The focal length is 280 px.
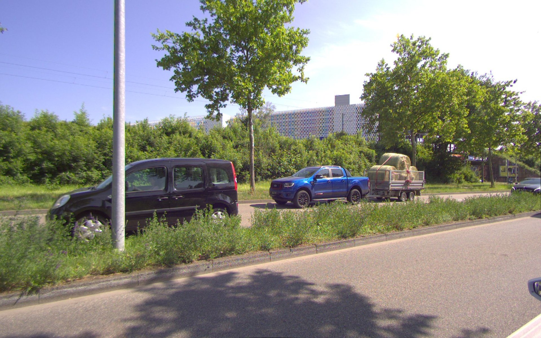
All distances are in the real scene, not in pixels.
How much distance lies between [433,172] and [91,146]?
4606 centimetres

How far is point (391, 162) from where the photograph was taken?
16631mm

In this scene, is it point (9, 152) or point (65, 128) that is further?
point (65, 128)

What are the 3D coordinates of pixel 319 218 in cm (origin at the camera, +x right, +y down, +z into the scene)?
(116, 112, 684)

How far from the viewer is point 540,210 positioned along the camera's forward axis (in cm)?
1123

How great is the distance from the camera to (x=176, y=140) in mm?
27392

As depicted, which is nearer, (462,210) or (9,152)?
(462,210)

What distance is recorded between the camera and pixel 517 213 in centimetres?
1007

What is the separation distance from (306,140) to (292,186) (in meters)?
24.5

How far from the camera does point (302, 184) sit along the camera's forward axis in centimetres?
1219

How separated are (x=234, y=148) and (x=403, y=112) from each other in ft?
55.9

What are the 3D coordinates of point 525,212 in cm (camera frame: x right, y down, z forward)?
(952, 150, 1047)

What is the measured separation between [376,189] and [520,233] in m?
9.67

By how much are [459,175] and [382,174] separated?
131ft

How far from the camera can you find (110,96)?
423cm

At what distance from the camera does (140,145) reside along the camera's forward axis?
975 inches

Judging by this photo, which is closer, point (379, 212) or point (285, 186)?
point (379, 212)

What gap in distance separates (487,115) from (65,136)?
4107 centimetres

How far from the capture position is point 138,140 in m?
24.9

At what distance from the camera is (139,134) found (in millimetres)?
25055

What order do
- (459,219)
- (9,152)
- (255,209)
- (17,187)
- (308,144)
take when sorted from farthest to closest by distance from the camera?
(308,144) > (9,152) > (17,187) > (459,219) > (255,209)

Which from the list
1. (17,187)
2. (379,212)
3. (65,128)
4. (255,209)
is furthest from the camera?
(65,128)

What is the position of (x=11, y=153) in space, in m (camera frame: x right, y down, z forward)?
(-17.91, -1.15, 19.05)
